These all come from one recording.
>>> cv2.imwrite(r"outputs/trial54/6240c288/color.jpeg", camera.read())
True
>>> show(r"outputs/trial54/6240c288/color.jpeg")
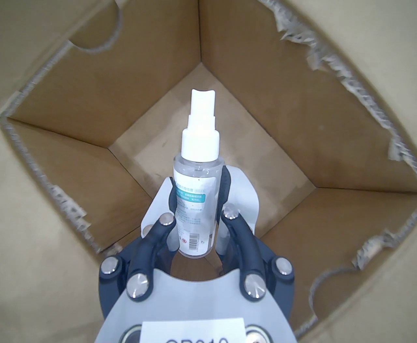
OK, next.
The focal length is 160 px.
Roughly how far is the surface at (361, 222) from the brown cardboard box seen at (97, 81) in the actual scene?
0.308 metres
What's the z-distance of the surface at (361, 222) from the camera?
0.148 metres
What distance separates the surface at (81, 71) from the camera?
0.143 metres
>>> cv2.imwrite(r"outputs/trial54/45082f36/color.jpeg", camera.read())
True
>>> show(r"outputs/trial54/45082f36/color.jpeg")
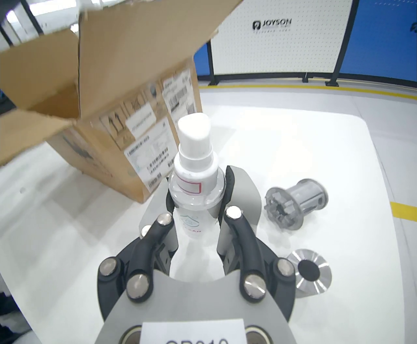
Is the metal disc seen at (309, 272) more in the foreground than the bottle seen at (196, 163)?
no
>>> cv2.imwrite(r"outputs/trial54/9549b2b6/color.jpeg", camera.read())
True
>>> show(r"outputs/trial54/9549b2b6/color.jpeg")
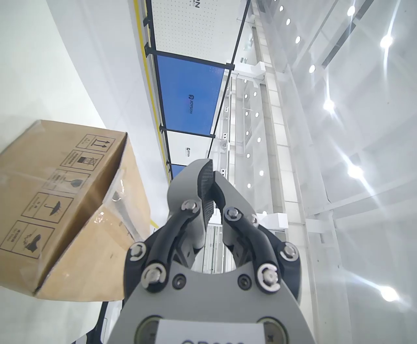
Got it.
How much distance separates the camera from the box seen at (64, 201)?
0.173 metres
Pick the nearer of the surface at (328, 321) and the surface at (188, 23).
the surface at (188, 23)
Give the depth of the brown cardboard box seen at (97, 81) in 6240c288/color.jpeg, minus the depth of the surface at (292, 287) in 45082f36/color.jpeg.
0.097 metres
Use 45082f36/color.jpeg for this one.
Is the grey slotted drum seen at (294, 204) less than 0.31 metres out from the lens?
yes
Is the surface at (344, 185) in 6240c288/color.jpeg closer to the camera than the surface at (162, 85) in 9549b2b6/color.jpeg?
yes
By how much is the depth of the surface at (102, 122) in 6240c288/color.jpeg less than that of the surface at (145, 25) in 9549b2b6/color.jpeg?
1.544 metres
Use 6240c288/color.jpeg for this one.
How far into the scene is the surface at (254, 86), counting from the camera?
0.212 metres
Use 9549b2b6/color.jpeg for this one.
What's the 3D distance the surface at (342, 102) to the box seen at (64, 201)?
10.303 metres
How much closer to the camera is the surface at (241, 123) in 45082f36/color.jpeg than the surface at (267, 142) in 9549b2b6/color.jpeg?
10.209 metres
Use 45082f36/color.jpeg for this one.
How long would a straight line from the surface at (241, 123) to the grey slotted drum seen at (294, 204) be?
0.270 metres
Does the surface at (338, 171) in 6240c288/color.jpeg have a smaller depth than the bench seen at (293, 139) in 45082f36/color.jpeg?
yes
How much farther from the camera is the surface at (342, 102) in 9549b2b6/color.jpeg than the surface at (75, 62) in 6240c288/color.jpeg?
7.194 metres
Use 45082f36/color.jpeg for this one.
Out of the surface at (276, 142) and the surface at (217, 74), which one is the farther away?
the surface at (217, 74)
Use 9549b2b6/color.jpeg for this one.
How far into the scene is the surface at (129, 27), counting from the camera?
1.460 metres
